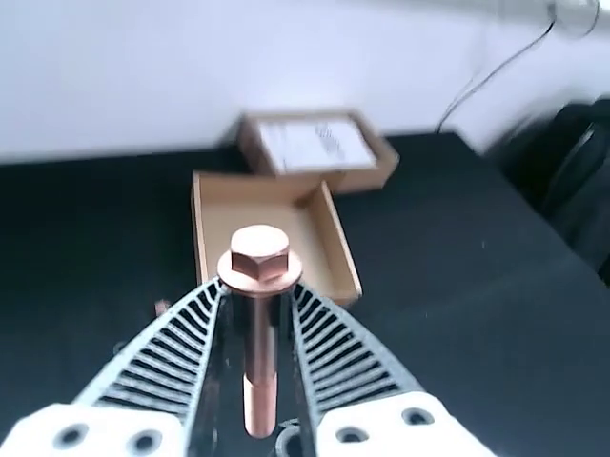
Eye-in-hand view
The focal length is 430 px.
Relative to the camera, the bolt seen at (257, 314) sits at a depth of 11.9 cm.
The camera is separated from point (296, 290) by 12.3 cm.
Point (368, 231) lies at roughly 59.3 cm from the camera.
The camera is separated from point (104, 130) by 54.1 cm.
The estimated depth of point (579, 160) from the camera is 82.1 cm.
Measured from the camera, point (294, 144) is 58.8 cm away.
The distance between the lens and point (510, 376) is 48.2 cm.
